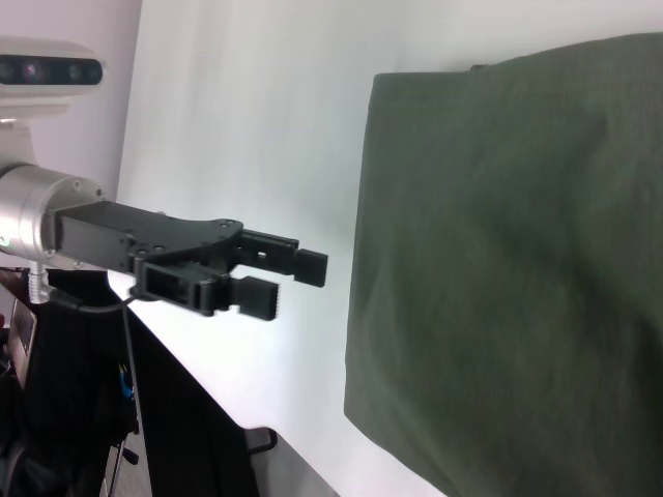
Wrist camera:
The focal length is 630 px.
The spot at pixel (534,301) is how far from the camera? Answer: Somewhere near 274 millimetres.
I want to know how far the spot at pixel (568,62) is from the camera. Answer: The spot at pixel (568,62) sits about 272 millimetres away.
Tell me if the spot at pixel (632,220) is beyond 500 millimetres from the camera. Answer: Nope.
What is the distance between the camera and the spot at pixel (24,413)? Answer: It's 1697 millimetres away.
Which has the larger distance to the camera, the spot at pixel (280,61) or the spot at pixel (179,477)? Answer: The spot at pixel (179,477) is farther.
Work out how far the spot at pixel (345,21) is from the camera's viewpoint. Answer: The camera is 445 millimetres from the spot at pixel (345,21).
Measure the spot at pixel (345,21) to the spot at pixel (534,301), straight line. Answer: Somewhere around 264 millimetres.
